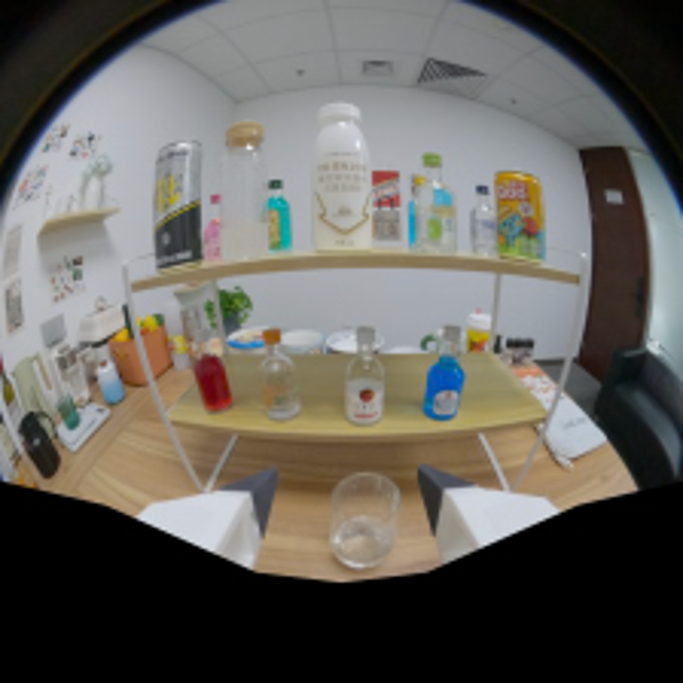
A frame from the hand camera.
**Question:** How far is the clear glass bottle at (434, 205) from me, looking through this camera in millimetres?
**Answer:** 192 mm.

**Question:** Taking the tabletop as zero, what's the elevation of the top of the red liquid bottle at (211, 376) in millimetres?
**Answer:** 225 mm.

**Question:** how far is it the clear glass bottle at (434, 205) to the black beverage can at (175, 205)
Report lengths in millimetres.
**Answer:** 237 mm.

